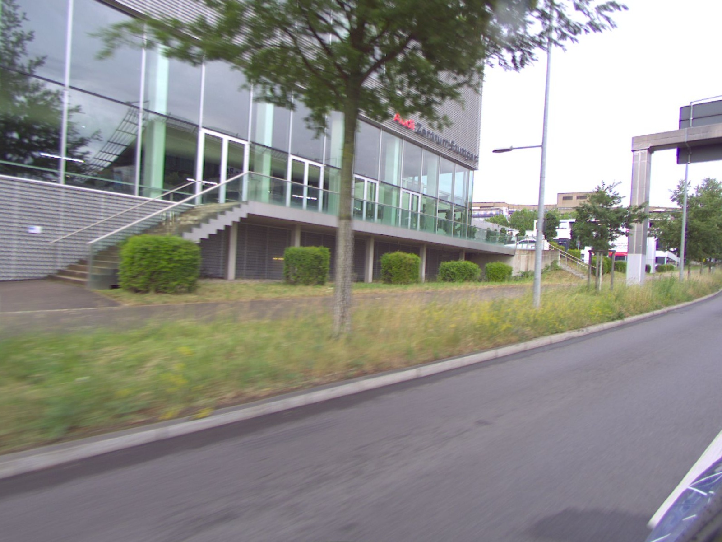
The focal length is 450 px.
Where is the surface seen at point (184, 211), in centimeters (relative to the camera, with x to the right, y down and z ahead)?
(-695, -225, 1734)

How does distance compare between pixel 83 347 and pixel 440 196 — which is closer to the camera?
pixel 83 347

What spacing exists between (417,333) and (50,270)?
13.1 m

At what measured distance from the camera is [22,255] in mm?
13755

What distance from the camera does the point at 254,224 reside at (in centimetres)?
2064

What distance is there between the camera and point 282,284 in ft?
52.2

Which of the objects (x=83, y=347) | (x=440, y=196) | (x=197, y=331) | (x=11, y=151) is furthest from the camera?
(x=440, y=196)

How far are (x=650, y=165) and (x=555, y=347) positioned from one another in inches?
670

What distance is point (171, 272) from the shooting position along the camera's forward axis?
11.7 meters

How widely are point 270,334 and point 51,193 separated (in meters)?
12.1

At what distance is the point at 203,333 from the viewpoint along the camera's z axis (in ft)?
22.0

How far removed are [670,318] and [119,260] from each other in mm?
16253

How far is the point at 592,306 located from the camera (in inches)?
506

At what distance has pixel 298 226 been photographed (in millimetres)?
20034

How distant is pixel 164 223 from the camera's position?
54.8ft

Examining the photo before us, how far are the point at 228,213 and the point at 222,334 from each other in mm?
9900

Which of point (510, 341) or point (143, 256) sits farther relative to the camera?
point (143, 256)

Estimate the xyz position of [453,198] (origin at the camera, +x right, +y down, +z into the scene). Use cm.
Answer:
(731, -551, 3584)

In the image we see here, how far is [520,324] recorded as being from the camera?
967 centimetres

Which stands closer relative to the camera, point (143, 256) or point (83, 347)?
point (83, 347)

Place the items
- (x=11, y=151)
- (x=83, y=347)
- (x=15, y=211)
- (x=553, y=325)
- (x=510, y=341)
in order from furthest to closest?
(x=11, y=151)
(x=15, y=211)
(x=553, y=325)
(x=510, y=341)
(x=83, y=347)

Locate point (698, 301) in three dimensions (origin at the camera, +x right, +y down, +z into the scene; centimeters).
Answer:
(1543, 133, 2122)

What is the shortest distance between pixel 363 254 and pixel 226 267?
11.0 m
